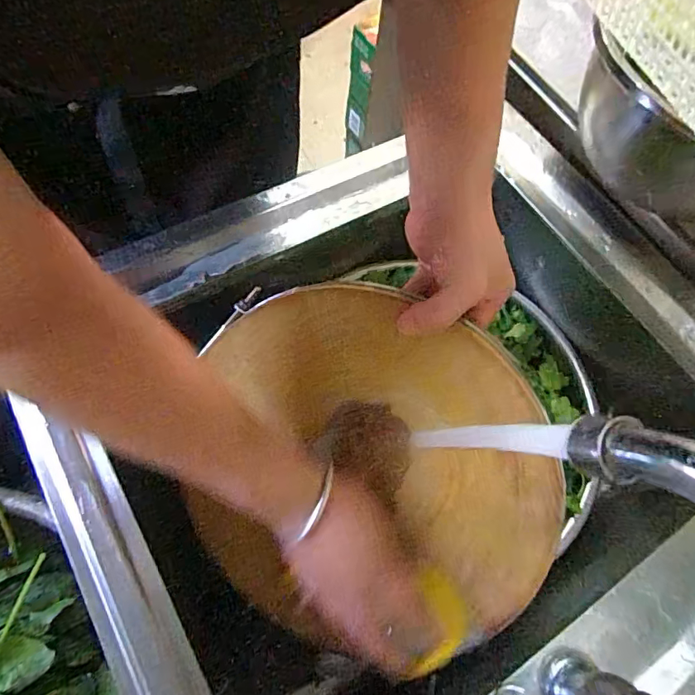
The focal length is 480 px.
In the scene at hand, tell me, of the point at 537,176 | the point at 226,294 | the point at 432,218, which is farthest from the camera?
the point at 537,176

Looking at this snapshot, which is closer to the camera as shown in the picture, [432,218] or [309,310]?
[432,218]

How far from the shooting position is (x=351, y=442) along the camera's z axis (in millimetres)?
383

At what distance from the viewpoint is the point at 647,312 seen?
0.497m

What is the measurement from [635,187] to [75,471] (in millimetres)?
592

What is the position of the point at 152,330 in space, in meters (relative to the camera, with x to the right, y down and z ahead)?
(-0.124, -0.011, 0.304)

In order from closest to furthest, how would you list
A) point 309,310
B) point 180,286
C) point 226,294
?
point 309,310
point 180,286
point 226,294

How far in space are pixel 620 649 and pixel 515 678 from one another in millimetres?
84

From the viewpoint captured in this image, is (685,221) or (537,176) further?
(537,176)

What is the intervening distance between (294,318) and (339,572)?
20.8 centimetres

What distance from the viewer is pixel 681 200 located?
488 millimetres

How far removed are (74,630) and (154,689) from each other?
15.6cm

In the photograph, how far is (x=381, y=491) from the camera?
381 millimetres

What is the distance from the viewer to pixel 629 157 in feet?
1.574

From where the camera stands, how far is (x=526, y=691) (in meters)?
0.338

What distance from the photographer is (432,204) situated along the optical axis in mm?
340

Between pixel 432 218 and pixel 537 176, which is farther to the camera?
pixel 537 176

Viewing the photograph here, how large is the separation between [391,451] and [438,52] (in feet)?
0.932

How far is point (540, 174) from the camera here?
55.9 centimetres

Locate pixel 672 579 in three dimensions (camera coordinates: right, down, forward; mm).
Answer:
(256, 183, 375)

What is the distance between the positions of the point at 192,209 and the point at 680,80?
0.430 m

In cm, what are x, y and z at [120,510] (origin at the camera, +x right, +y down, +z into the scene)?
(-17.4, 12.4, 36.4)

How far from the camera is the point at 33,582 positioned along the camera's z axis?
1.409 feet
